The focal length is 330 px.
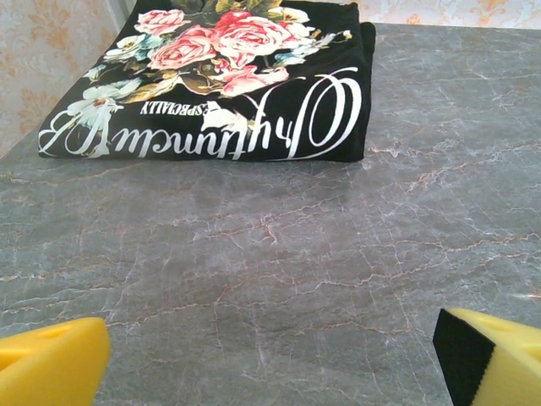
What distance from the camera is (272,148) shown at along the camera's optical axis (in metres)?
0.215

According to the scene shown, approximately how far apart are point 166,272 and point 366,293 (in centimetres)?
11.0

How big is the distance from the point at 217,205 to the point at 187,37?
0.172 m

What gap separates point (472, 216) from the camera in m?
0.199

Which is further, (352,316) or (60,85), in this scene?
(60,85)

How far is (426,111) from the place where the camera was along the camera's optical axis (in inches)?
10.48

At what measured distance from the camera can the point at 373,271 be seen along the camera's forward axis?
180 mm

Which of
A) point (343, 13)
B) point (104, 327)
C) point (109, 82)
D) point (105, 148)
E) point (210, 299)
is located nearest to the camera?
point (104, 327)

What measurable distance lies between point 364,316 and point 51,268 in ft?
0.588

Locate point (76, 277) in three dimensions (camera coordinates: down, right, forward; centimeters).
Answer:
(4.2, -10.9, 18.9)

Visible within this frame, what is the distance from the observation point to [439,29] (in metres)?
0.354

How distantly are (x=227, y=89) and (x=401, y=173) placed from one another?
0.447ft

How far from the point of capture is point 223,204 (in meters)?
0.217

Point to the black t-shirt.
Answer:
(221, 89)

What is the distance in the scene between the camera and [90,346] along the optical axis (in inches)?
3.38

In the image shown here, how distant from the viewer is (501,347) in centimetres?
6.8

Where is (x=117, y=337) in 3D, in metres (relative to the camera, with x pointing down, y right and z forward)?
(0.067, -0.075, 0.166)

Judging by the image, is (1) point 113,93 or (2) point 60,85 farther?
(2) point 60,85
